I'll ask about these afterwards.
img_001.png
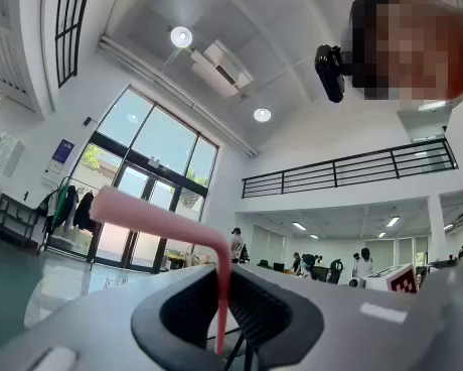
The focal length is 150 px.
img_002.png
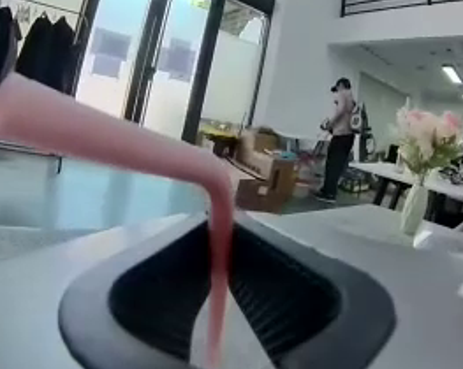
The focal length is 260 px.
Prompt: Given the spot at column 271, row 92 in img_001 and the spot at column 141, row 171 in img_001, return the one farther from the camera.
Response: The spot at column 271, row 92 in img_001.

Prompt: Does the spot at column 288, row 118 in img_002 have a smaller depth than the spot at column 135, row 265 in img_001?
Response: No.

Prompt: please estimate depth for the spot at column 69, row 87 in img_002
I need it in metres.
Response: Around 2.09 meters.

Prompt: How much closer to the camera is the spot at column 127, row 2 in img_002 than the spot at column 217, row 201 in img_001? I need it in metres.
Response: 2.35 meters.

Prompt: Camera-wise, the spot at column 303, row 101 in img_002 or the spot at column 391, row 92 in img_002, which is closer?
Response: The spot at column 303, row 101 in img_002.

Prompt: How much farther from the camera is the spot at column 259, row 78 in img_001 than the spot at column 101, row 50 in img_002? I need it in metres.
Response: 1.88 meters.

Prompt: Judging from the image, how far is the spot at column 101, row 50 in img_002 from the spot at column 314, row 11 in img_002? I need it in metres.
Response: Around 3.26 meters.

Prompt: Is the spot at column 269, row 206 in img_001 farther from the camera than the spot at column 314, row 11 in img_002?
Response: Yes.

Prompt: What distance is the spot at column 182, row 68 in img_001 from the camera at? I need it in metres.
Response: Around 3.92 meters.

